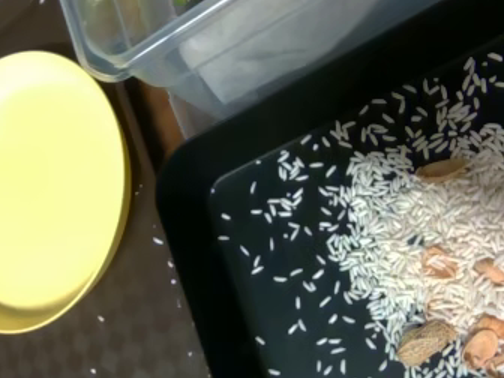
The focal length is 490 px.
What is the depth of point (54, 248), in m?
0.317
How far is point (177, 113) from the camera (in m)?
0.275
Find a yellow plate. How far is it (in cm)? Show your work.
Pixel: (24, 183)
Opposite edges: (24, 53), (24, 330)
Size in pixels = 330 - 53 = 277 px
Physical size ≈ 18.1 cm
Depth = focal length · physical size / size in pixels = 490 · 18.1 / 277 = 32.0 cm
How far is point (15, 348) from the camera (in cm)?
33.3
